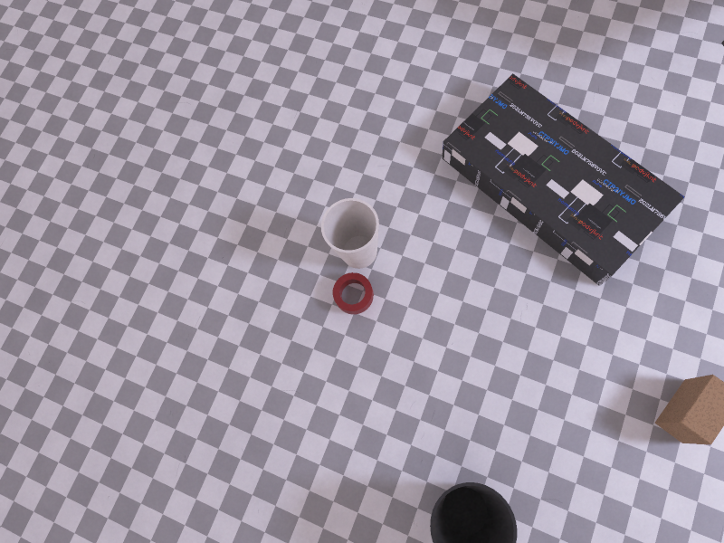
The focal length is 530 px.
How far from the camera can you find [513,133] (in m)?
0.666

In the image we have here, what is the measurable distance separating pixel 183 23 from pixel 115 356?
514 millimetres

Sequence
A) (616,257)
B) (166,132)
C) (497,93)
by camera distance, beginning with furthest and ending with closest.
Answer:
(166,132) → (497,93) → (616,257)

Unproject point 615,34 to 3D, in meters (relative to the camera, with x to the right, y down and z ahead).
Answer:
(0.352, -0.328, 0.741)

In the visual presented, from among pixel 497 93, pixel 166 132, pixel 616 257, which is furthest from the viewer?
pixel 166 132

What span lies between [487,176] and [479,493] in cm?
36.8

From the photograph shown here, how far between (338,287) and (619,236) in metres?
0.335

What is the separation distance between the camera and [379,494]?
0.609 m

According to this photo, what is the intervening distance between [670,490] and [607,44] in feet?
1.878

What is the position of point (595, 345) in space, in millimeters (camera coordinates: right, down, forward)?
(275, 87, 629)

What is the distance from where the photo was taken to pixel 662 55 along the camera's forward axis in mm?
725

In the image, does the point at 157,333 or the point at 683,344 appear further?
the point at 157,333

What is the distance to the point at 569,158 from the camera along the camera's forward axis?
64.8cm

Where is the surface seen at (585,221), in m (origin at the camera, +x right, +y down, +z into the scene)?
(0.260, -0.059, 0.624)

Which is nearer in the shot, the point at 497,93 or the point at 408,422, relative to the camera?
the point at 408,422

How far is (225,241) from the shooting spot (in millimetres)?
719

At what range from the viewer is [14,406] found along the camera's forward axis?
0.686 m

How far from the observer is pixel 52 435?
0.670 metres

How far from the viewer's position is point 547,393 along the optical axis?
62.0cm

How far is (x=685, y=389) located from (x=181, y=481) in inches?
23.00

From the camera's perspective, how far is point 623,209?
623 mm

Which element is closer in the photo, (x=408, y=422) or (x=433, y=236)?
(x=408, y=422)

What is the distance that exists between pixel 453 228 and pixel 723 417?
351 millimetres
